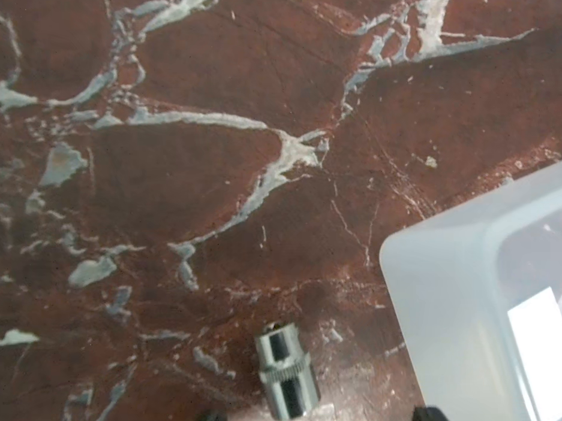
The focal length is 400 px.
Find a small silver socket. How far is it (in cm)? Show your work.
Position in the image: (283, 373)
Edges: (260, 378), (310, 365)
Apparent size = √((310 − 260)² + (378 − 365)²) = 52 px
Physical size ≈ 1.7 cm
Distance = focal length × physical size ÷ apparent size = 400 × 1.7 ÷ 52 = 13.1 cm
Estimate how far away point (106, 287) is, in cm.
12.4
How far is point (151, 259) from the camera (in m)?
0.13
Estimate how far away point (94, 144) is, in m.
0.13
